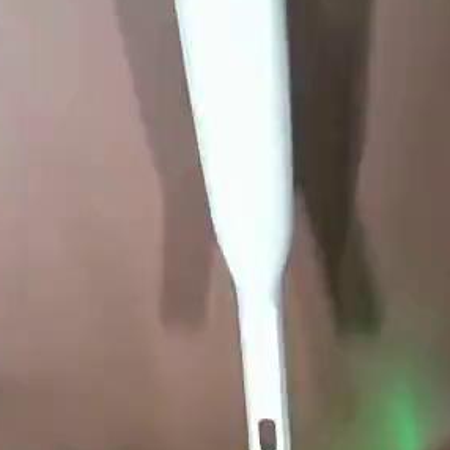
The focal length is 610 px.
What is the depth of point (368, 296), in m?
0.391
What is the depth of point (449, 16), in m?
0.261
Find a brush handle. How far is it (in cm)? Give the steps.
Pixel: (263, 343)
Endpoints: (244, 380), (285, 377)
Size in pixels = √((285 - 244)² + (380 - 377)²) = 41 px
Physical size ≈ 2.2 cm
Depth = focal length · physical size / size in pixels = 610 · 2.2 / 41 = 32.7 cm
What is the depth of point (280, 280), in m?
0.303
